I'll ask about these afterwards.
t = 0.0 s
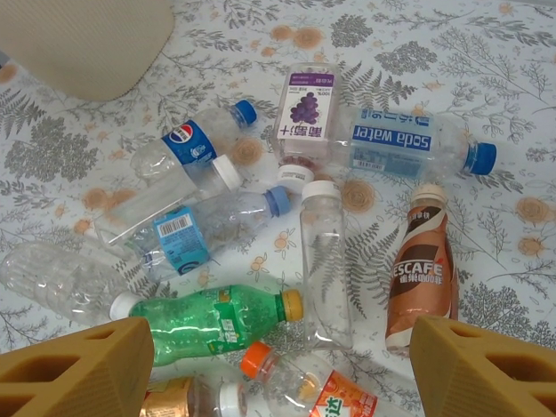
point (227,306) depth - 315 mm
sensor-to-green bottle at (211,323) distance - 312 mm
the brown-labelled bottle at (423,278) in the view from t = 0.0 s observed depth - 292 mm
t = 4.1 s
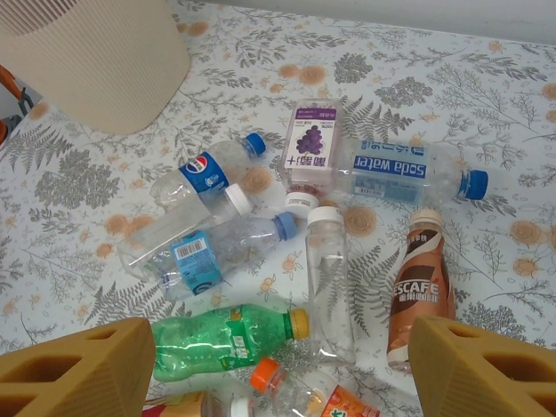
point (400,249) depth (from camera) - 392 mm
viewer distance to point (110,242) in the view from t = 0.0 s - 358 mm
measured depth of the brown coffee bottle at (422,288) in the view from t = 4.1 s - 316 mm
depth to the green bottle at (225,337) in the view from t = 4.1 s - 336 mm
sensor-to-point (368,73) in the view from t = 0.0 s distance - 448 mm
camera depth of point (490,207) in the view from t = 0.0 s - 360 mm
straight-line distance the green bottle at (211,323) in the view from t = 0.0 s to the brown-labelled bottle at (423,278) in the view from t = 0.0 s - 186 mm
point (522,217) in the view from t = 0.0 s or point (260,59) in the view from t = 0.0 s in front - Point (522,217) in the view from t = 0.0 s
